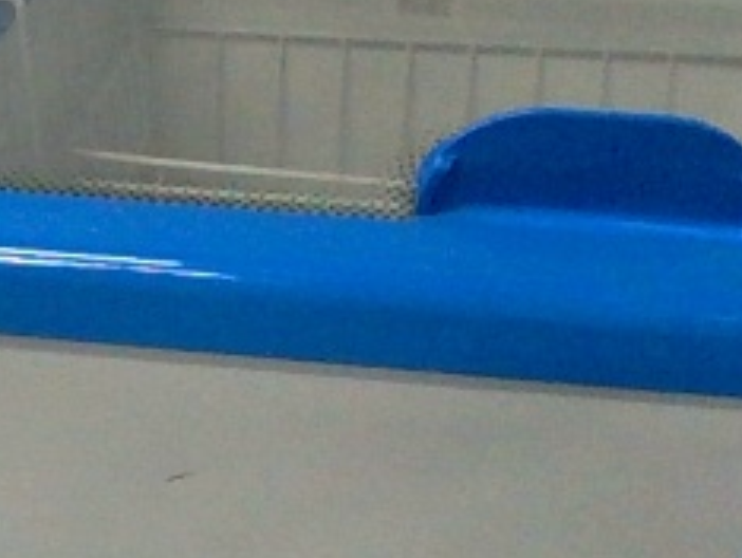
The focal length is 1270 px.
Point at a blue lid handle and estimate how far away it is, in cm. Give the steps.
Location: (591, 169)
Endpoints: (590, 222), (598, 111)
Apparent size = √((598 − 590)² + (222 − 111)²) = 111 px
True size ≈ 2.5 cm
Distance = focal length × true size ÷ apparent size = 1270 × 2.5 ÷ 111 = 28.6 cm
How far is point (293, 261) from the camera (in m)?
0.274
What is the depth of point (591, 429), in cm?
28.2
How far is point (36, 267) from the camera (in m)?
0.278
